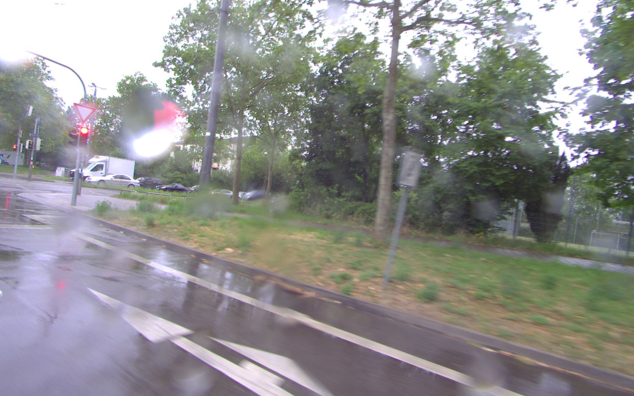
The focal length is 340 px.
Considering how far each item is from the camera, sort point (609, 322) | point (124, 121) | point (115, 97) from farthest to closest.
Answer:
1. point (115, 97)
2. point (124, 121)
3. point (609, 322)

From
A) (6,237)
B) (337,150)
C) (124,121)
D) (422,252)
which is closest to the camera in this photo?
(6,237)

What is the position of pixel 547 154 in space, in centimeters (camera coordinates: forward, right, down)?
(1371, 939, -170)

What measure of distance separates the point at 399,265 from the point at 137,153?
53313 millimetres

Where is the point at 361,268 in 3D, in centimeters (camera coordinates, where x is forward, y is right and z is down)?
(706, 95, 143)

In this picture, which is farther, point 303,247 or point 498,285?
point 303,247

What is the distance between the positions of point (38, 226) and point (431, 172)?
15284mm

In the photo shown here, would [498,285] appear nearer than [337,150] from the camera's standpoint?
Yes

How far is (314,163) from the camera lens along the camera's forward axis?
19.6 metres

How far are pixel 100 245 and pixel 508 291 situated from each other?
27.5ft

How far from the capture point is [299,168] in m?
37.0

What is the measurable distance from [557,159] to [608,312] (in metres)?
12.3

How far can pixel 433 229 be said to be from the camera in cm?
1553

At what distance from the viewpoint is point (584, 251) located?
43.4 feet

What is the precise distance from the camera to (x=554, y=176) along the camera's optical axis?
15.1m

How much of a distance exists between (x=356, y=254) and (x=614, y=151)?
11.0 meters

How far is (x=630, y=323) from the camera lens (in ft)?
16.7

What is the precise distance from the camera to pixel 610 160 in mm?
12892

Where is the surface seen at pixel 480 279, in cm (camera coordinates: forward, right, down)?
(671, 328, 158)

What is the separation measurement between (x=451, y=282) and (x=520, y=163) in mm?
9672

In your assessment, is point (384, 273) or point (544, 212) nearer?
point (384, 273)

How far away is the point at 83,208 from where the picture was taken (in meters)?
13.4

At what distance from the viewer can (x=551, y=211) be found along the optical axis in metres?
15.4
